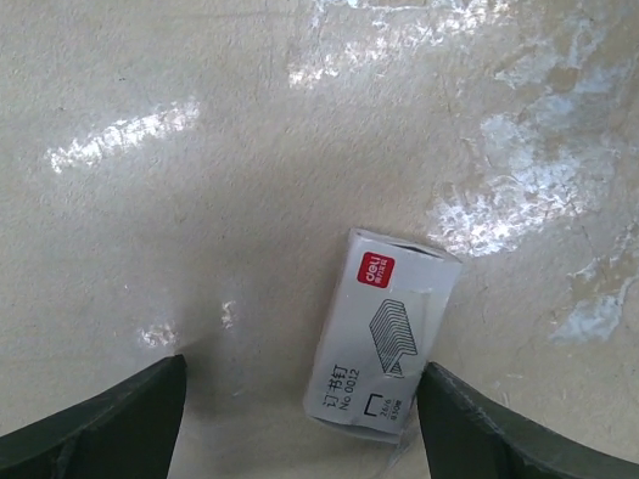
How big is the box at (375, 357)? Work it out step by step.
Actual size ≈ 5.8 cm
Edge pixels: (353, 435), (408, 242)
Apparent size = √((408 − 353)² + (435 − 242)²) = 201 px
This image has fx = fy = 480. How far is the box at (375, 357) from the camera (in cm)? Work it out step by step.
Depth = focal length × actual size / apparent size = 480 × 5.8 / 201 = 13.9 cm
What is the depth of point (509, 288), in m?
0.14
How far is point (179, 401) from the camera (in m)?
0.14
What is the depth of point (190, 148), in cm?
13.1
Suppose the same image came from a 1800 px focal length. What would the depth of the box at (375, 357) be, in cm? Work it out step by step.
Depth = focal length × actual size / apparent size = 1800 × 5.8 / 201 = 51.9 cm
